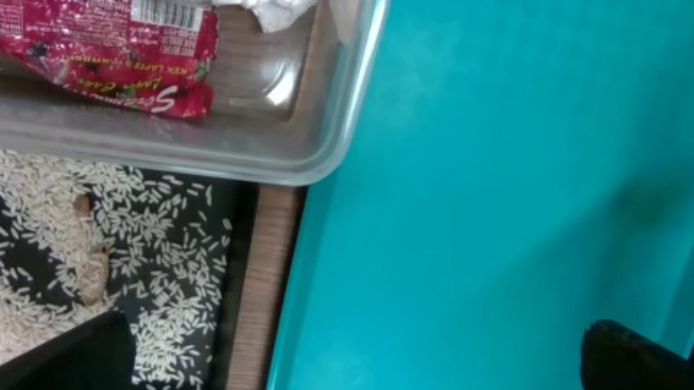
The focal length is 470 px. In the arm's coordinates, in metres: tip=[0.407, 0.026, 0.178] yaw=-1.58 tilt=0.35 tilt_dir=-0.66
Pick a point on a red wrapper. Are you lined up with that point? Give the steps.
Red wrapper: at (119, 45)
Where the gripper would land: (289, 176)
Error right in the image ≈ -0.082 m
Error up in the image ≈ 0.070 m
Image right, in the arm's axes = (cos(yaw), sin(yaw)) = (cos(-1.58), sin(-1.58)) = (-0.009, -1.000)
Image up, in the arm's axes = (-sin(yaw), cos(yaw)) = (1.000, -0.009)
Move = error right · image right + error up · image up = -0.082 · (-0.009, -1.000) + 0.070 · (1.000, -0.009) = (0.071, 0.081) m
Target = tip + move = (0.407, 0.026) + (0.071, 0.081) = (0.478, 0.107) m
Distance to move = √(0.071² + 0.081²) = 0.108 m
Lined up (within 0.02 m)? 0.108 ≥ 0.02, so no
